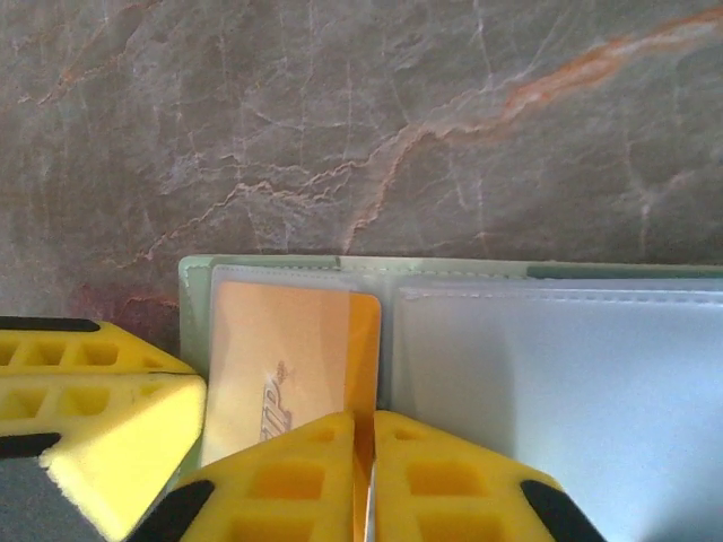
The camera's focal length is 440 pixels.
Operator: Which is farther out, the spot at pixel (633,315) or the spot at pixel (245,57)? Reply in plain English.
Robot: Of the spot at pixel (633,315) and the spot at pixel (245,57), the one farther from the camera is the spot at pixel (245,57).
Operator: What's the camera depth reading for the spot at pixel (224,364) (centimeters)? Reply in plain English.
Robot: The camera is separated from the spot at pixel (224,364) by 11.9 cm.
Operator: Compute the depth of the spot at pixel (119,442) in camera coordinates. Use centimeters. Reply in plain English.
Robot: The spot at pixel (119,442) sits 10.1 cm from the camera.
Operator: What depth does the camera see the spot at pixel (577,333) at (centimeters)? Reply in plain English.
Robot: The spot at pixel (577,333) lies at roughly 7.2 cm from the camera.
Operator: The spot at pixel (119,442) to the spot at pixel (577,333), how far (centimeters)? Reply in plain English.
Robot: The Euclidean distance from the spot at pixel (119,442) to the spot at pixel (577,333) measures 10.0 cm.
